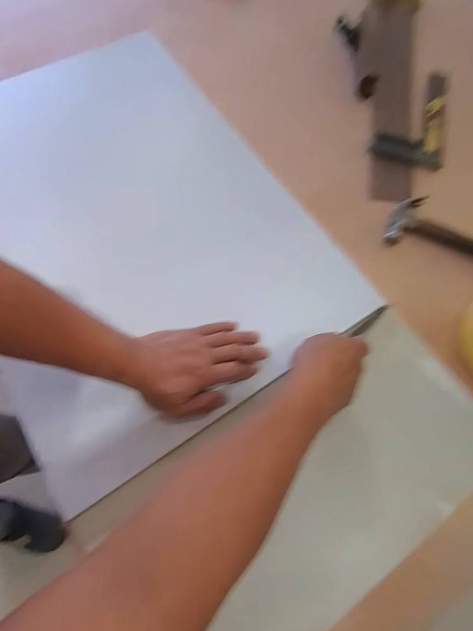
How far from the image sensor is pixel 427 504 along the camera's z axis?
40.3cm

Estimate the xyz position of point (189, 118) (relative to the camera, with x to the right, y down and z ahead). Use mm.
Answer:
(-93, -390, 672)

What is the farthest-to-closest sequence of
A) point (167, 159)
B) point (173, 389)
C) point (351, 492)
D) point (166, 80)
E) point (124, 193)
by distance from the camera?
point (124, 193) > point (167, 159) > point (166, 80) > point (351, 492) > point (173, 389)

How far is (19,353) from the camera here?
0.309 metres

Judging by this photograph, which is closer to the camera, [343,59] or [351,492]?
[351,492]

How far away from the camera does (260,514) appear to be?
25.1 cm

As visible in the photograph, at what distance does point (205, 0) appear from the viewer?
2.481 feet

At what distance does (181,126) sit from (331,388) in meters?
0.611

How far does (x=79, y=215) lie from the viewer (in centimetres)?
86.9

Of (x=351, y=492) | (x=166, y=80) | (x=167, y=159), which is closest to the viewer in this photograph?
(x=351, y=492)

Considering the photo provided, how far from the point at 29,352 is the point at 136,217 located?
25.33 inches

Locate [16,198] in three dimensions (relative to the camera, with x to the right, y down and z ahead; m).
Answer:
(-0.521, -0.277, 0.803)

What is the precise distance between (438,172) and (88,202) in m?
0.767

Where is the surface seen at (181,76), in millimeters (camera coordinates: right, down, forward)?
(-98, -432, 612)

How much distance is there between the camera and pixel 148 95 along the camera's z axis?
64.9 cm

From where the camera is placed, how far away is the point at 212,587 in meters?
0.208

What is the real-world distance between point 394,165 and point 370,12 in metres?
0.431

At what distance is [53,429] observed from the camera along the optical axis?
399 millimetres

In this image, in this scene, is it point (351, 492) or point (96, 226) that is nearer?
point (351, 492)

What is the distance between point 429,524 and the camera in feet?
1.281

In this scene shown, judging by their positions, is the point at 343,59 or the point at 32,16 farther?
the point at 32,16

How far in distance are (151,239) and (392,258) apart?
2.081 ft

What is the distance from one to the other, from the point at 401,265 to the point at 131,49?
60.2 cm
